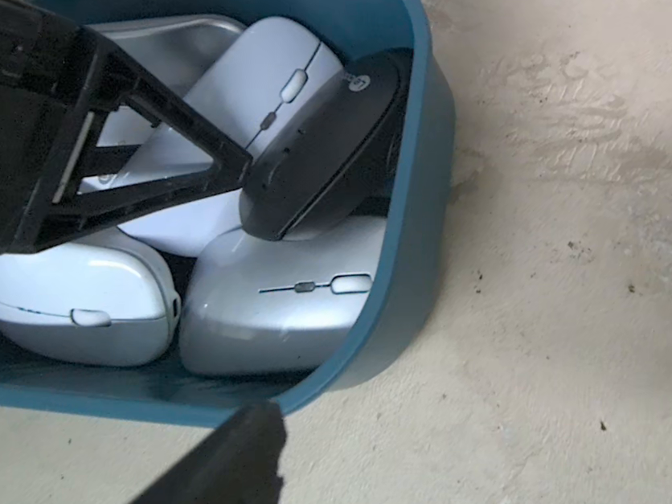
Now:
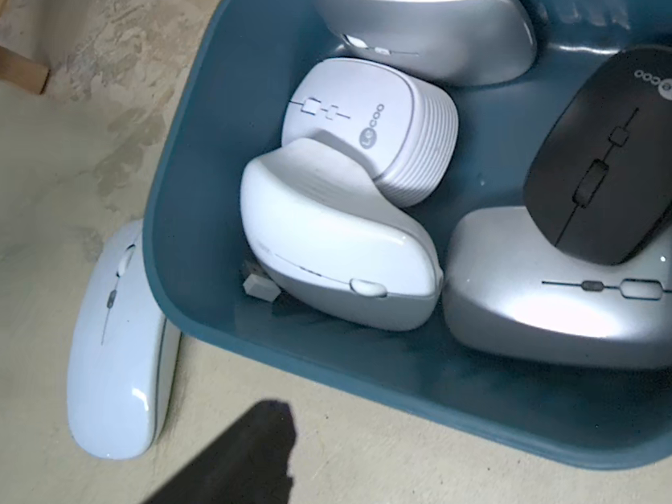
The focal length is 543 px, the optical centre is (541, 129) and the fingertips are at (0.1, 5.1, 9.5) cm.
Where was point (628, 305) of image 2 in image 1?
[338, 299]
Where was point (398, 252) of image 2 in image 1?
[123, 276]
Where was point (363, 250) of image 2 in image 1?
[86, 280]
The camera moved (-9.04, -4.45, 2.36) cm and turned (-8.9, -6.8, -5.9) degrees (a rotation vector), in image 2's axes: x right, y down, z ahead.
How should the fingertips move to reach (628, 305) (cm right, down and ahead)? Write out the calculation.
Match in image 1: (338, 299)
Lens distortion: small
Without the rotation = (338, 299) rotated by (8.9, 6.8, 5.9) degrees = (403, 189)
Parallax in x = 403 − 628 = -225 px
Pixels from centre = 403 − 541 = -138 px
Depth = (focal length × move right − pixels from centre × move ahead) / parallax = (543 × (-9.04) − (-138) × 2.36) / (-225) = (-4908.72 − (-325.68)) / (-225) = -4583.04 / (-225) = 20.4 cm
Right of the camera ≈ 3.3 cm
Down from the camera ≈ 6.2 cm
From the fingertips = (right, down, depth) − fingertips = (3.3, 6.2, 20.4) − (0.1, 5.1, 9.5) = (3.2, 1.1, 10.9) cm
Between the fingers? no
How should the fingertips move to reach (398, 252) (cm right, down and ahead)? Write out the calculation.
Match in image 1: (123, 276)
Lens distortion: small
Without the rotation = (123, 276) rotated by (8.9, 6.8, 5.9) degrees = (218, 145)
Parallax in x = 218 − 398 = -180 px
Pixels from centre = 218 − 541 = -323 px
Depth = (focal length × move right − pixels from centre × move ahead) / parallax = (543 × (-9.04) − (-323) × 2.36) / (-180) = (-4908.72 − (-762.28)) / (-180) = -4146.44 / (-180) = 23.0 cm
Right of the camera ≈ -6.1 cm
Down from the camera ≈ 4.9 cm
From the fingertips = (right, down, depth) − fingertips = (-6.1, 4.9, 23.0) − (0.1, 5.1, 9.5) = (-6.2, -0.2, 13.5) cm
Between the fingers? no
